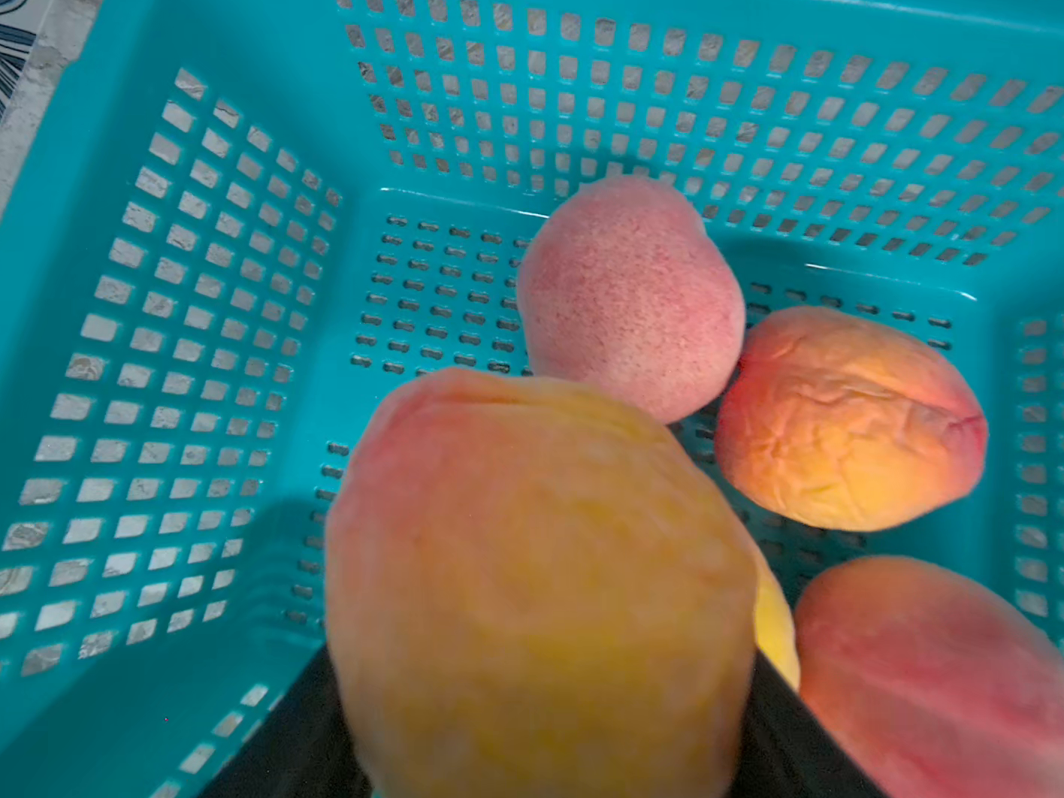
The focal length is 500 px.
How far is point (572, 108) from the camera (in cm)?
17.9
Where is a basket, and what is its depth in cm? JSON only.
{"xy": [961, 152], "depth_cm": 16.1}
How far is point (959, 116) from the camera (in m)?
0.150
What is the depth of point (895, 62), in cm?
14.2
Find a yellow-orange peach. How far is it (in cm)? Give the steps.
Pixel: (850, 437)
Opposite edges: (821, 527), (890, 327)
Apparent size = sqrt((890 - 821)^2 + (527 - 327)^2) = 212 px
Physical size ≈ 6.1 cm
Depth = focal length * physical size / apparent size = 500 * 6.1 / 212 = 14.4 cm
